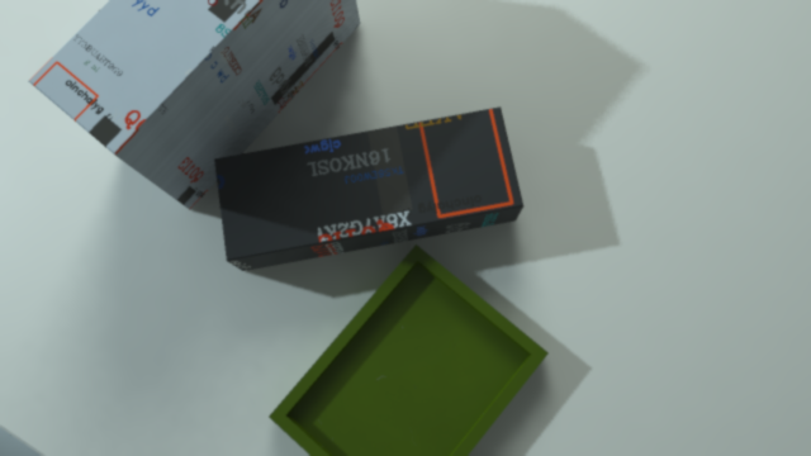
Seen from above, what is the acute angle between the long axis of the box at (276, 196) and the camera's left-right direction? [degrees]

10

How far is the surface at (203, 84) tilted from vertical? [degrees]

0

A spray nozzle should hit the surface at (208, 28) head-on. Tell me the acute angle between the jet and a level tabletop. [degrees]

90

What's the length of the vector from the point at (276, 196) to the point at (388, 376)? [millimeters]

117

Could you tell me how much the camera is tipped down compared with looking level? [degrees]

77

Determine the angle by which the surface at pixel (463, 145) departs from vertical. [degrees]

90

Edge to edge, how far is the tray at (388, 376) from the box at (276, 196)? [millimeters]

6

